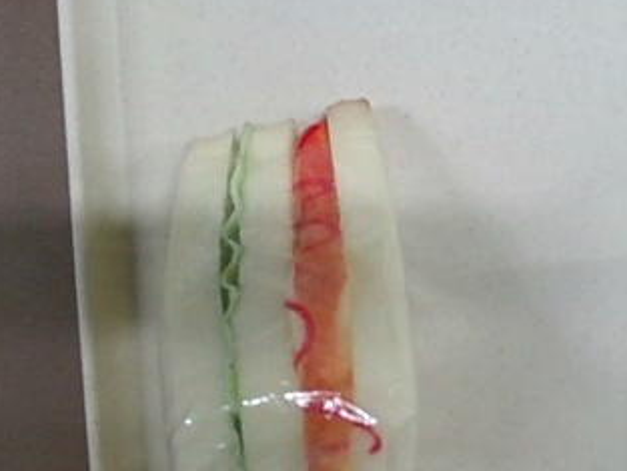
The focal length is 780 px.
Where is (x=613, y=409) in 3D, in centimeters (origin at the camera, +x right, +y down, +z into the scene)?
(8.1, 4.7, 20.0)

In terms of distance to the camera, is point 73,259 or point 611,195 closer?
point 611,195

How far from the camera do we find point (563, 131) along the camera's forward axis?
19.6 centimetres

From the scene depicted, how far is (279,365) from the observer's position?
0.152m

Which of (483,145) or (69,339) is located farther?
(69,339)

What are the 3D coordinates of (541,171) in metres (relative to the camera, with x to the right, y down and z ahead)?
(0.059, -0.017, 0.198)

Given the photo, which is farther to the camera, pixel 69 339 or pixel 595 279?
pixel 69 339

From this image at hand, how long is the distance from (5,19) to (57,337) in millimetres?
85

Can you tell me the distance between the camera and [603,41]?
0.193 metres

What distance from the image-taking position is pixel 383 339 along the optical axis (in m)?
0.156

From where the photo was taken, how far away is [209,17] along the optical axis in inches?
8.16

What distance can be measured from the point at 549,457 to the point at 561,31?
0.371 feet

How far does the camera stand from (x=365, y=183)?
182 millimetres

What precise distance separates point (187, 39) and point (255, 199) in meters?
0.052

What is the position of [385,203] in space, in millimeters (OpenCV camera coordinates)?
(17, -7, 178)

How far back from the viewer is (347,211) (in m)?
0.176

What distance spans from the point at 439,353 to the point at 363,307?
54mm

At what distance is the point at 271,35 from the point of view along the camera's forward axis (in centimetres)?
20.5

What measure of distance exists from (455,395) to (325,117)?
0.267ft

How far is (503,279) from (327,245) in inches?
2.27

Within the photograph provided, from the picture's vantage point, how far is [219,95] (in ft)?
0.684
